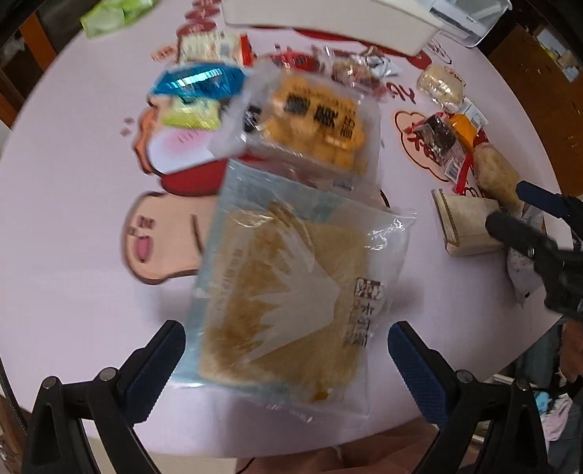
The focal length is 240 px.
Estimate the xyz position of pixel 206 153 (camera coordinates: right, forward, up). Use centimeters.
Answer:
(-7.9, 21.0, 7.9)

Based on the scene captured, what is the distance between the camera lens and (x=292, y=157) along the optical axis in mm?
185

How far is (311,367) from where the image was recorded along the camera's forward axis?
0.515 feet

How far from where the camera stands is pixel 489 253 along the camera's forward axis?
0.802ft

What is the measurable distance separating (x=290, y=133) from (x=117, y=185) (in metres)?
0.170

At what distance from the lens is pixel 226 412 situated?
15.8 cm

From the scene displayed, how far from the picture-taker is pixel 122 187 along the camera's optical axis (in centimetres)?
18.9

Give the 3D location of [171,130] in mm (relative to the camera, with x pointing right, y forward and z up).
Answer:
(-121, 212, 112)

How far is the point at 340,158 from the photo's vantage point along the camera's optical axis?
0.629 ft

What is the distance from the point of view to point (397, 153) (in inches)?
9.88

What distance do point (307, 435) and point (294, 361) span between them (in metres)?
0.088

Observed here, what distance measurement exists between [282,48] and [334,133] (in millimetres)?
206

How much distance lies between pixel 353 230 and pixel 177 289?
0.481ft

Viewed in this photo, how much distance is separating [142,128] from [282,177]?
170 millimetres

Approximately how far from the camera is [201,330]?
0.156 m

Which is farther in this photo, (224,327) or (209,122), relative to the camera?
(209,122)

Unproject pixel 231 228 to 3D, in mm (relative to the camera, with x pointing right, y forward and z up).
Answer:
(-43, 172, 6)

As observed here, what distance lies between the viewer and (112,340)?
155 mm

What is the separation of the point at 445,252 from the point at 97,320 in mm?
354

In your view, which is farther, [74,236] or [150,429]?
[74,236]
